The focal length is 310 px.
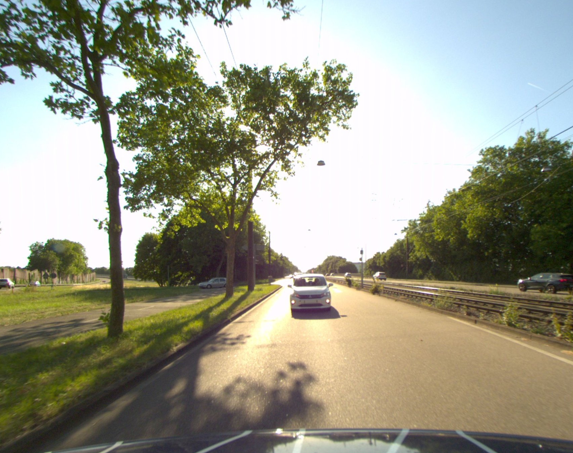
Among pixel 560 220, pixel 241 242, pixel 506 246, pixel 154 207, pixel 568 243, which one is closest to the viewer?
pixel 154 207

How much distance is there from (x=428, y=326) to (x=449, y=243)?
55.4m

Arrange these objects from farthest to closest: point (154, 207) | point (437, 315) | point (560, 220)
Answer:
point (560, 220) → point (154, 207) → point (437, 315)

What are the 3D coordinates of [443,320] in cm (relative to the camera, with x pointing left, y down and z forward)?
(-494, 294, 896)

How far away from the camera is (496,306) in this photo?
39.8 ft

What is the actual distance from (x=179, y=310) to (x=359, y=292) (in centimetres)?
1371

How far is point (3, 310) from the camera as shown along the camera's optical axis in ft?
47.5

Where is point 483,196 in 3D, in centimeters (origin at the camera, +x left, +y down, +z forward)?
(-2352, -338, 3598)

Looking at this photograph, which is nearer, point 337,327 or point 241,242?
point 337,327

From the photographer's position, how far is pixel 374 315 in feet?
34.9

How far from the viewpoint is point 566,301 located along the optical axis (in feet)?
43.5

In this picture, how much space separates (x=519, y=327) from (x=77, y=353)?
10857 mm

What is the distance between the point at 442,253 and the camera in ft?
174

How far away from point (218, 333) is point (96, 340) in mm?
2922

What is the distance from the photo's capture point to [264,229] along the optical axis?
253 feet

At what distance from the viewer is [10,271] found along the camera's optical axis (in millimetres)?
76652

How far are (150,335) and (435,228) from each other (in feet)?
197

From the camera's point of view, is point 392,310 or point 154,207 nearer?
point 392,310

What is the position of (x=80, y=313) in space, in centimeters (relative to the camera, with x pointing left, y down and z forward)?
(872, 377, 1302)

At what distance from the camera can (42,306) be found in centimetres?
1606

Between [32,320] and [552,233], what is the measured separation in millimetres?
39478

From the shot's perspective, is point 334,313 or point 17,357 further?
point 334,313

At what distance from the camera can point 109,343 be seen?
6.47 metres
